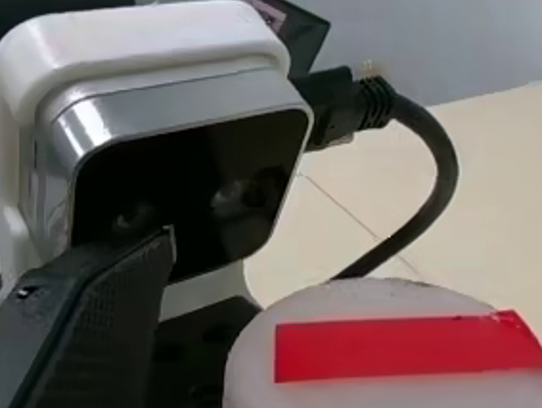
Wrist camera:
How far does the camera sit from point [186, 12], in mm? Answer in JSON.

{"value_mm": 134}

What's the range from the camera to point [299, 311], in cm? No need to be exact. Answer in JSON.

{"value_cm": 11}

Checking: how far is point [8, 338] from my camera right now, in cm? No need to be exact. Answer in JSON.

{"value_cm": 7}

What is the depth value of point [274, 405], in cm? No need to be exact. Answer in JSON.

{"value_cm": 9}

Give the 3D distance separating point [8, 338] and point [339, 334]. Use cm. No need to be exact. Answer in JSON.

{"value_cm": 4}

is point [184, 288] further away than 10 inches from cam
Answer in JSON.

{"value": false}

